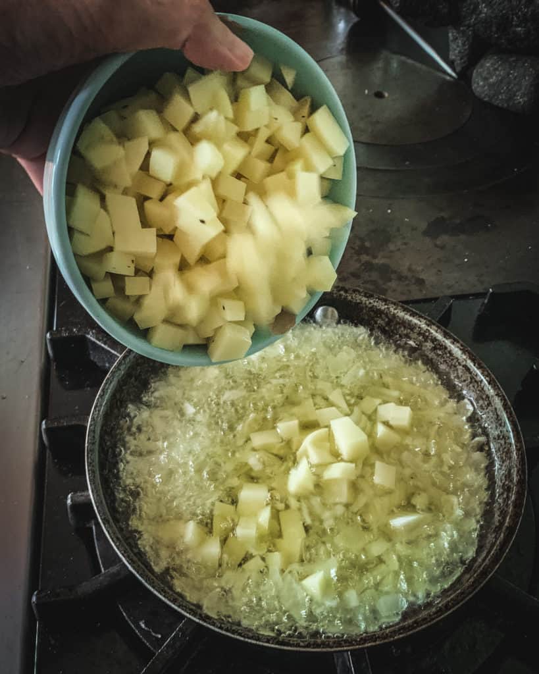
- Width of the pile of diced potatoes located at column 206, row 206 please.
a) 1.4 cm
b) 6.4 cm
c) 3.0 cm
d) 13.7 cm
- d) 13.7 cm
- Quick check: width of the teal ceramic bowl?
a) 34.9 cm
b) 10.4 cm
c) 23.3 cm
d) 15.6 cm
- d) 15.6 cm
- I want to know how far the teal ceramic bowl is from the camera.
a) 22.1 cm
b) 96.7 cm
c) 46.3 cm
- c) 46.3 cm
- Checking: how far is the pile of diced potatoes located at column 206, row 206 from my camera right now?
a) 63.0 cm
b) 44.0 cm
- b) 44.0 cm
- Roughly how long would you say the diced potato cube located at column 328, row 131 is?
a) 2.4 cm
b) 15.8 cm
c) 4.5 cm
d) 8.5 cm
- a) 2.4 cm
